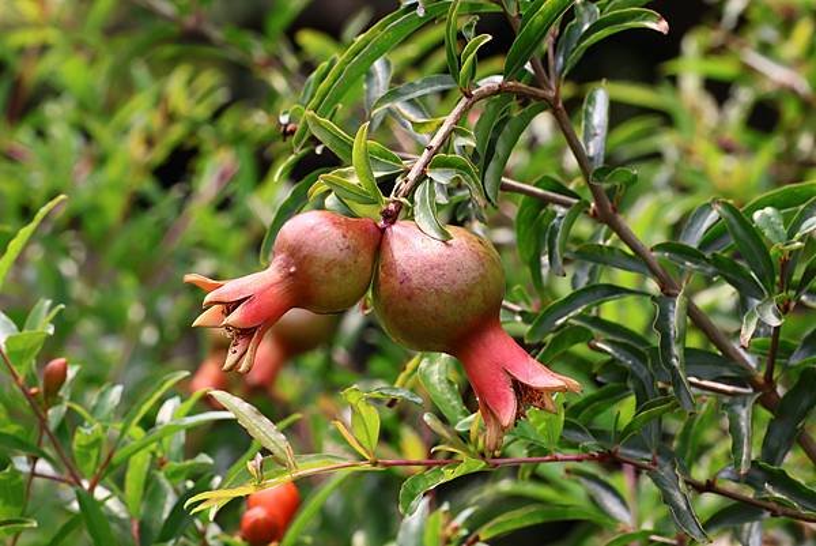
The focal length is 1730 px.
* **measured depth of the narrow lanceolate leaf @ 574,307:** 22.6 inches.
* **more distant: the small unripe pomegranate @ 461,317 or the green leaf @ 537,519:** The green leaf.
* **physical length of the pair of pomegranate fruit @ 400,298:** 4.5 inches.
